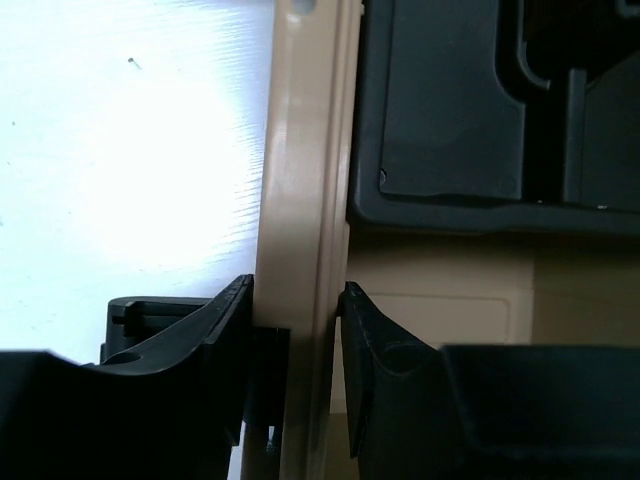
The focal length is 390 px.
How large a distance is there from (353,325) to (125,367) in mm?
57

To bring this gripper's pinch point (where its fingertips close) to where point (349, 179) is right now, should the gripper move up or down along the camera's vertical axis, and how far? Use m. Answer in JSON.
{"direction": "up", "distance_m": 0.037}

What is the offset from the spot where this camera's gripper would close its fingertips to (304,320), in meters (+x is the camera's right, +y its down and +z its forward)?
(0.003, 0.007, -0.029)

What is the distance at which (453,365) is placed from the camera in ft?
0.123

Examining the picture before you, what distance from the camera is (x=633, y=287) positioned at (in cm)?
21.6

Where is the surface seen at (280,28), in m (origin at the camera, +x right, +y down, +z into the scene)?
(-0.010, -0.065, 0.117)

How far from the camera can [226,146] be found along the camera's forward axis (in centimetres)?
28.0

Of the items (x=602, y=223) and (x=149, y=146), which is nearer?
(x=602, y=223)

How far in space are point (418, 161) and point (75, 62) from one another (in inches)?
9.52

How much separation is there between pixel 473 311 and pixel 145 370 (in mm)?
265

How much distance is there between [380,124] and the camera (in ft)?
0.415

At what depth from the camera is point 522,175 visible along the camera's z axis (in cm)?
18.2

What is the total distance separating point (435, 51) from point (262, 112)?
14.2 centimetres

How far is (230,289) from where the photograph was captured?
0.423ft

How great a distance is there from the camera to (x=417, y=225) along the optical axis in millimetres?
131

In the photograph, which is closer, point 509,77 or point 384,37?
point 384,37

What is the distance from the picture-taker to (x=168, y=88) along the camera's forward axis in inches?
10.75

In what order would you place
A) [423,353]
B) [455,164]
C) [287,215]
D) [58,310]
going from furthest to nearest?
[58,310] → [455,164] → [287,215] → [423,353]

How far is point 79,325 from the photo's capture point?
0.268 metres

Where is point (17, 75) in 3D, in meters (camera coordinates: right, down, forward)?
(-0.196, -0.112, 0.257)

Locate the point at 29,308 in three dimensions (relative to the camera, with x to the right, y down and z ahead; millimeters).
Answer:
(-191, 44, 263)

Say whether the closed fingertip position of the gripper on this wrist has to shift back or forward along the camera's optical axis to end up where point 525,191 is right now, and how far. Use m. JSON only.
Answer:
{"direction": "forward", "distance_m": 0.031}

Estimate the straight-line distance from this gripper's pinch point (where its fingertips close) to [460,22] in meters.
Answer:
0.140

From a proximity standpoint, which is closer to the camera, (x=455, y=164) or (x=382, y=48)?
(x=382, y=48)

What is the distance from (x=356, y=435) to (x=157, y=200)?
0.229 meters

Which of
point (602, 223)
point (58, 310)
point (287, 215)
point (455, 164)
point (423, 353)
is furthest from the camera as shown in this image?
point (58, 310)

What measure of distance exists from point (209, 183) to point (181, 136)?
0.124 ft
